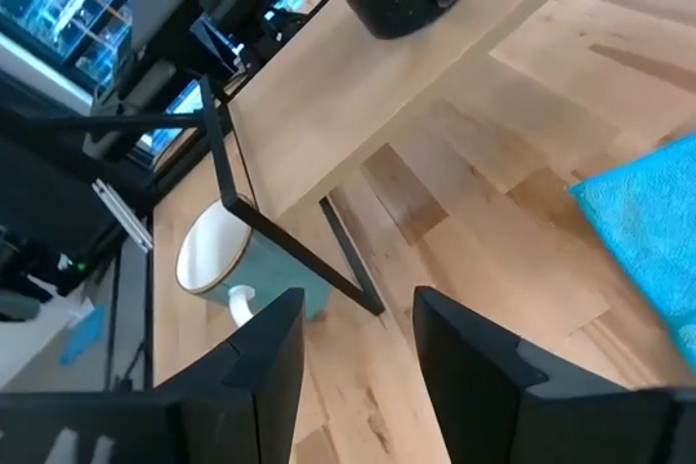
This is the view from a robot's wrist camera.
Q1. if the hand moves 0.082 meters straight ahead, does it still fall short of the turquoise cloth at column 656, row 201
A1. Yep.

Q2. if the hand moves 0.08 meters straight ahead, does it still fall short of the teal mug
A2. Yep.

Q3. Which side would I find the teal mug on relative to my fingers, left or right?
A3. Going by the photo, left.

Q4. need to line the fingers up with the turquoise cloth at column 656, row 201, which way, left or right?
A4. It's right for the turquoise cloth at column 656, row 201.

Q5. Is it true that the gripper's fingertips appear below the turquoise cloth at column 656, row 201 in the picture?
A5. Yep.

